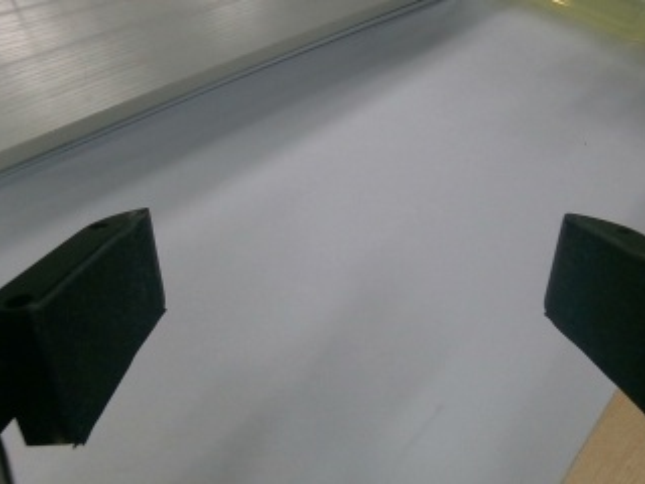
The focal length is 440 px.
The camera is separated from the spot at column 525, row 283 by 200 mm.
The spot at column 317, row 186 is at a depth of 223 mm.
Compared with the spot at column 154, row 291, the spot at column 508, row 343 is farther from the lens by 85 mm.
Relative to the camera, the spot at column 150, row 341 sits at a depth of 166 mm.
